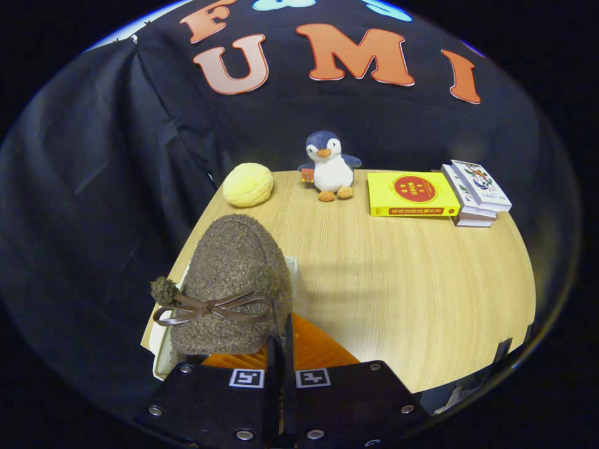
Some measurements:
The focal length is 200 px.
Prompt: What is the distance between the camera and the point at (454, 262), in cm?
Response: 39.7

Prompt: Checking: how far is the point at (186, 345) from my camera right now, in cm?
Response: 8.6

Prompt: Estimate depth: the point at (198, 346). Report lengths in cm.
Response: 8.5

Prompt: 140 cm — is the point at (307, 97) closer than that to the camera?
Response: Yes.

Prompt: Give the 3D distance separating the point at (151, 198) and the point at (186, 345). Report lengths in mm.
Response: 990

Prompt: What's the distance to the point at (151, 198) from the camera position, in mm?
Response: 800

